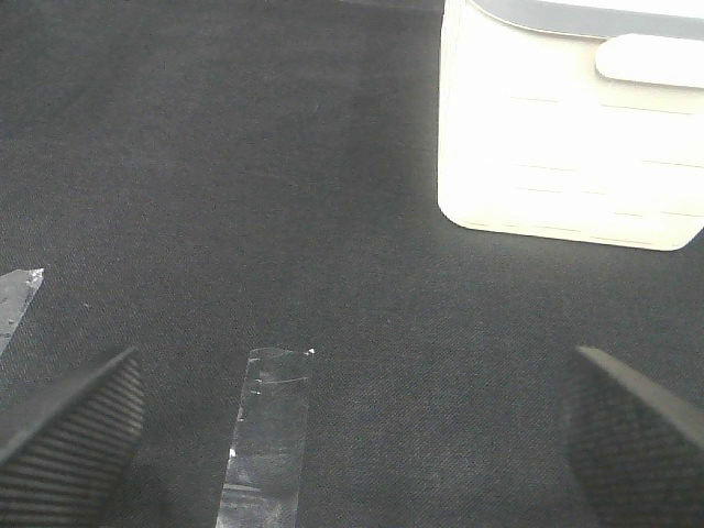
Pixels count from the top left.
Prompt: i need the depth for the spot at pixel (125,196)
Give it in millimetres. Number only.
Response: 463

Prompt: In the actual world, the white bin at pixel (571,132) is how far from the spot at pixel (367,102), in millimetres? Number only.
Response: 245

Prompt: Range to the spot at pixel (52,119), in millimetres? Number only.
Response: 517

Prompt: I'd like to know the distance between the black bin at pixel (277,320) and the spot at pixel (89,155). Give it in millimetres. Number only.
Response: not visible

